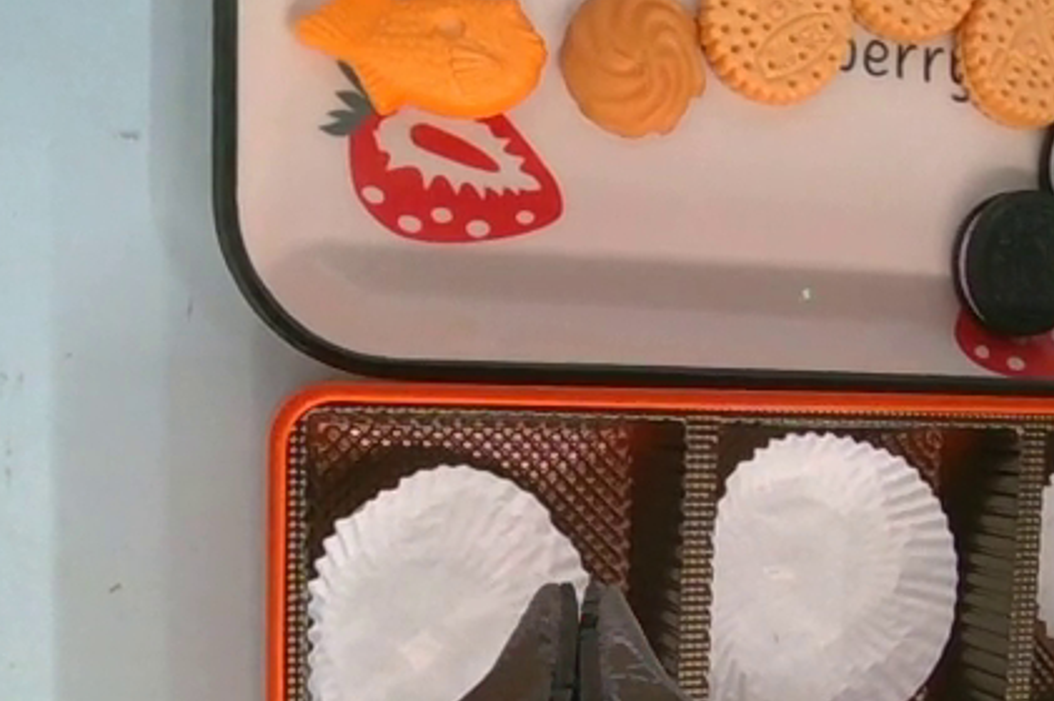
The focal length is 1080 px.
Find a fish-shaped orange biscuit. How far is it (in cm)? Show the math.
Position in the image: (441, 48)
Edge pixels: (300, 18), (540, 73)
Size in the image = sqrt((540 - 300)^2 + (73 - 18)^2) = 246 px
True size: about 6.3 cm
Distance = focal length * true size / size in the image = 1080 * 6.3 / 246 = 27.7 cm
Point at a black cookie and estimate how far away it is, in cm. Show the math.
Position in the image: (1025, 239)
Edge pixels: (1020, 191), (1020, 336)
Size in the image = 336 - 191 = 145 px
True size: about 4.6 cm
Distance = focal length * true size / size in the image = 1080 * 4.6 / 145 = 34.3 cm
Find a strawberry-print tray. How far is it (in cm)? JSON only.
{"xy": [529, 249], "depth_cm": 30.6}
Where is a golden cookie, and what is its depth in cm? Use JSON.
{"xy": [774, 23], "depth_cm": 31.1}
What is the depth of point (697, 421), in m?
0.28
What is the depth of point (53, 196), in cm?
27.1
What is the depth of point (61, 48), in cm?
26.8
